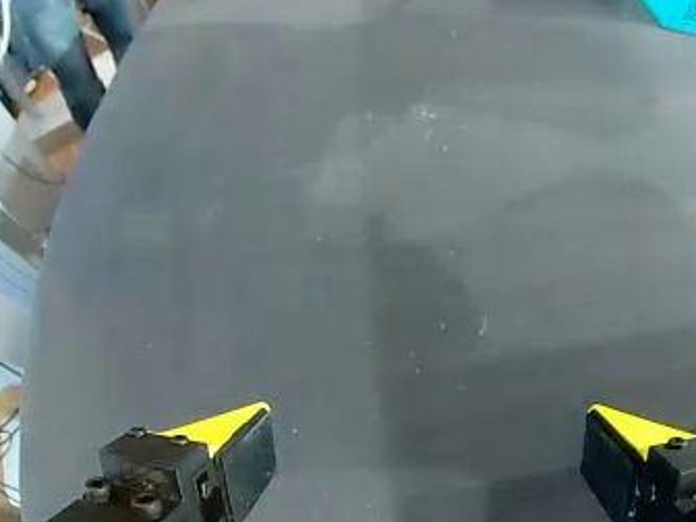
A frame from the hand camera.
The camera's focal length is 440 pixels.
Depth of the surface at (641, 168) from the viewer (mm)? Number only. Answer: 277
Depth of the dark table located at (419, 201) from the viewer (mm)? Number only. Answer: 291
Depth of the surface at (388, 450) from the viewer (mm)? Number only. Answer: 225
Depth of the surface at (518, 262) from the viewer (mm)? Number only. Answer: 261
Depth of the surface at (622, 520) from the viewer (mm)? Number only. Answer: 70
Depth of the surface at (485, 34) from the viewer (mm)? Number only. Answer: 365
